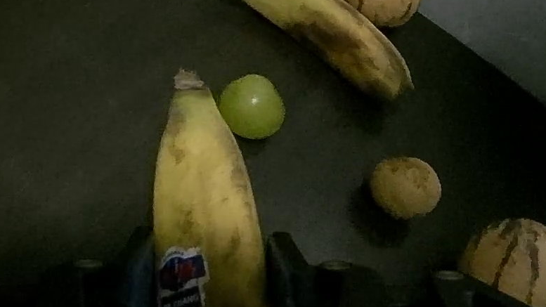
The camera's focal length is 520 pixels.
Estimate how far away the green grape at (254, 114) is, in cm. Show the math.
True span ≈ 2.6 cm
Edges: (237, 78), (266, 137)
Span in the image = √((266 − 237)² + (137 − 78)²) = 66 px
Depth = focal length × true span ÷ span in the image = 520 × 2.6 ÷ 66 = 20.5 cm
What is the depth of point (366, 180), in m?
0.222
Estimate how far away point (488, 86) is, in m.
0.298
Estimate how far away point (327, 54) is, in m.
0.252
